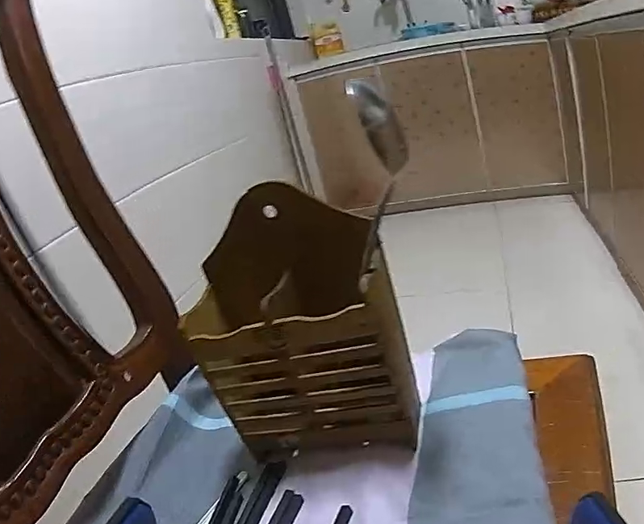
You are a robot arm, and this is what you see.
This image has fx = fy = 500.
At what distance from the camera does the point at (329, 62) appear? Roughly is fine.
About 2.1m
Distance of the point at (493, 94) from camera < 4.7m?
Yep
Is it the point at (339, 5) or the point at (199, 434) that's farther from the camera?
The point at (339, 5)
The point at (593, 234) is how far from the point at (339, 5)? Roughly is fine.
About 1.8m
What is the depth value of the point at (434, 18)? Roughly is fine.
About 2.3m
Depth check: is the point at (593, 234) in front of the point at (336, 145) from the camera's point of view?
Yep
